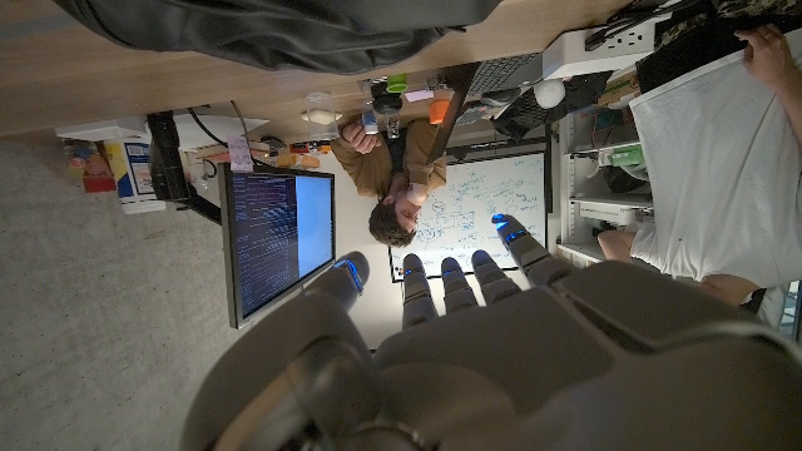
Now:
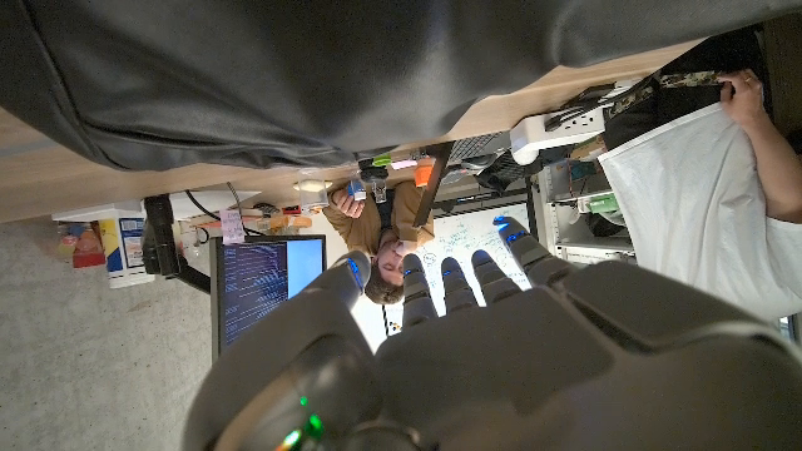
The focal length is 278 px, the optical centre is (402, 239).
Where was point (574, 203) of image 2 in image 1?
[595, 155]
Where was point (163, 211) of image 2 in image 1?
[168, 132]
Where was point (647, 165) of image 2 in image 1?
[683, 111]
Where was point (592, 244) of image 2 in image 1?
[607, 200]
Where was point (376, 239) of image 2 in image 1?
[386, 183]
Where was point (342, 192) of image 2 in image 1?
[353, 126]
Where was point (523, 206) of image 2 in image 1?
[539, 156]
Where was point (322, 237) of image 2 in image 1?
[331, 176]
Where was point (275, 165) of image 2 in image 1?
[284, 68]
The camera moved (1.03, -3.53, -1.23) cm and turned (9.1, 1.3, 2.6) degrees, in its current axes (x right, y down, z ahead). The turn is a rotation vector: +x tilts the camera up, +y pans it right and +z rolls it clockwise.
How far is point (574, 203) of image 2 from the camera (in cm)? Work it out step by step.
In image 1: (595, 155)
Lens distortion: small
With the camera's turn undone = (595, 155) rotated by (-9.1, -1.3, -2.6) degrees = (576, 194)
Disparity in y = 194 − 203 = -9 px, too small to triangulate
Depth by eye ≈ 200.9 cm
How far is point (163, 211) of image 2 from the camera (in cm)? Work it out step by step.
In image 1: (168, 132)
Lens distortion: small, but non-square pixels can throw off triangulation
Depth by eye ≈ 63.7 cm
